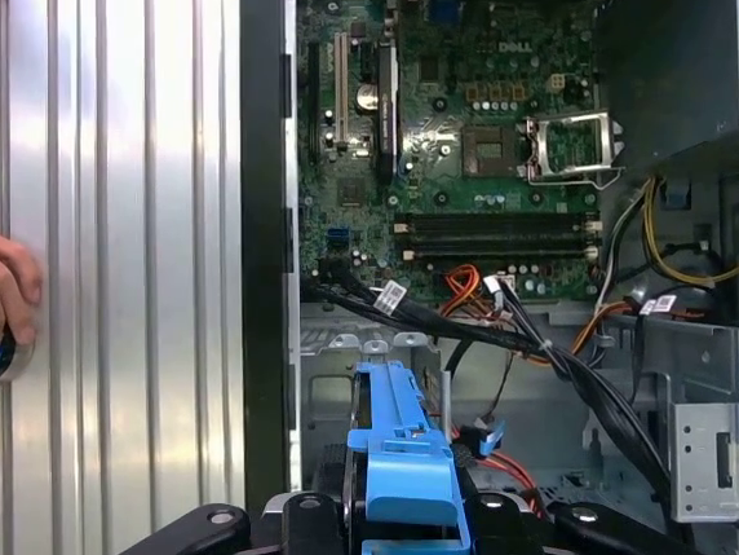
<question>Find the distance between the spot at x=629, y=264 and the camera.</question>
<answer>42.2cm.</answer>
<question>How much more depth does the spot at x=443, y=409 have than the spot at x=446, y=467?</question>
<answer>16.6cm.</answer>
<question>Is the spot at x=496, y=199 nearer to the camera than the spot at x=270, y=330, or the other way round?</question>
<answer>The spot at x=270, y=330.</answer>
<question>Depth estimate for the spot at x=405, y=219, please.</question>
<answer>39.0cm.</answer>
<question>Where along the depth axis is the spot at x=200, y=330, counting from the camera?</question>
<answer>41.9cm.</answer>
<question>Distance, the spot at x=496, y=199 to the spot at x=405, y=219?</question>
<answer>7.7cm.</answer>
